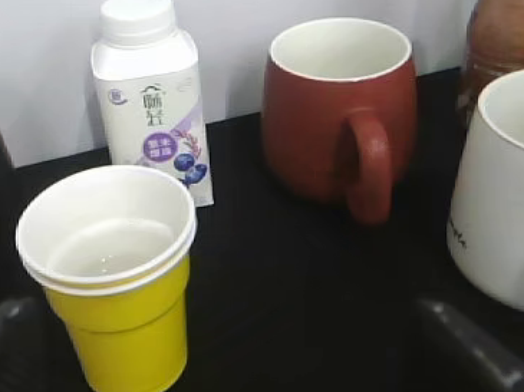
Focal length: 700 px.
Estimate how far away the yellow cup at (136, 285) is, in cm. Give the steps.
Physical size ≈ 9.7 cm
Edges: (76, 174), (183, 370)
Apparent size = √((183 - 76)² + (370 - 174)²) = 223 px
Distance from the camera = focal length × physical size / apparent size = 700 × 9.7 / 223 = 30.4 cm
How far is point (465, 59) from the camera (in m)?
0.430
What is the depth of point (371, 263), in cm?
35.4
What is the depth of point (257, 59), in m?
0.471
